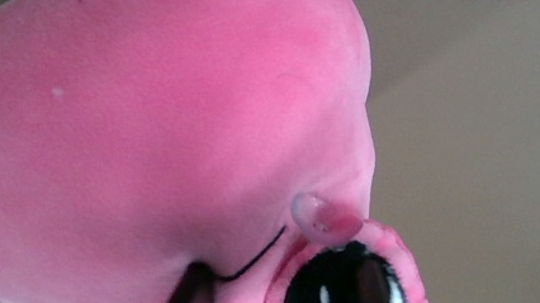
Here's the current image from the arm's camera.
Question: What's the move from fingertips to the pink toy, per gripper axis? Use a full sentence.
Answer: Relative to the jaws and in their own frame, the pink toy is 4.7 cm to the left, 5.4 cm up and 1.9 cm forward.

